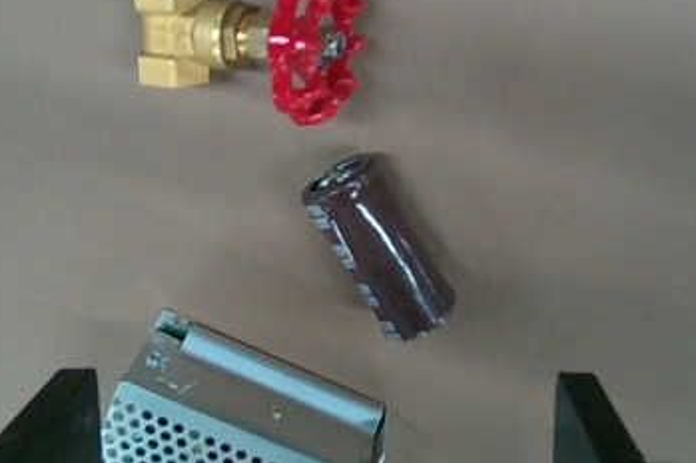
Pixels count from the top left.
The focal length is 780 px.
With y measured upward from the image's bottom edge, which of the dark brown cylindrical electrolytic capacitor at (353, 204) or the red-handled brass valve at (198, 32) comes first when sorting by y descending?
the red-handled brass valve
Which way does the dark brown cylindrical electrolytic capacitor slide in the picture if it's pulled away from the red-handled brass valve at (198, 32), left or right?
right
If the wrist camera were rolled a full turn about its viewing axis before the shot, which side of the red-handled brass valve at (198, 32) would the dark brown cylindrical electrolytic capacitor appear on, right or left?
right
